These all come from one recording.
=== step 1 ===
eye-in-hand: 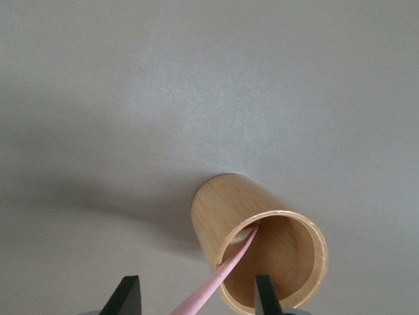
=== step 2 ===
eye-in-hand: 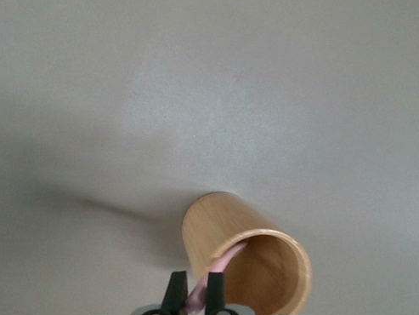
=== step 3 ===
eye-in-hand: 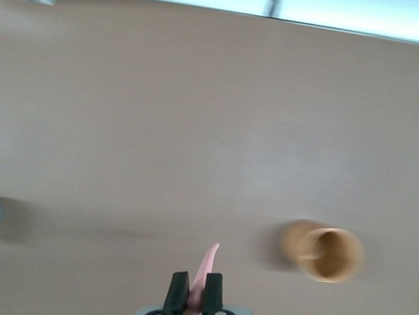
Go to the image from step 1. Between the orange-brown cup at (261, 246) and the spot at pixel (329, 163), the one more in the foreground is the orange-brown cup at (261, 246).
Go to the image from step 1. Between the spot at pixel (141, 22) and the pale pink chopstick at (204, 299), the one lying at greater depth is the spot at pixel (141, 22).
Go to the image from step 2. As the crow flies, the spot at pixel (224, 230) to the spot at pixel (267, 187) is thirteen centimetres.
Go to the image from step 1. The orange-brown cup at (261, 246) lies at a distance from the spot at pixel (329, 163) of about twelve centimetres.
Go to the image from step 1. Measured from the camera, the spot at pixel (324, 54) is thirty-two centimetres away.
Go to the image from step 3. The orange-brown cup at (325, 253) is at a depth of fifty-five centimetres.
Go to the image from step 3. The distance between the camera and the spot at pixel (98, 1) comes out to sixty-two centimetres.
